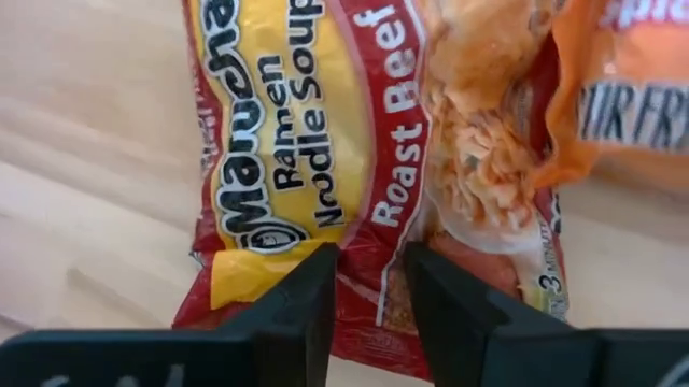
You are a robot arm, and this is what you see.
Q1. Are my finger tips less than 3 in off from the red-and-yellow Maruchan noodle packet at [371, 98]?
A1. yes

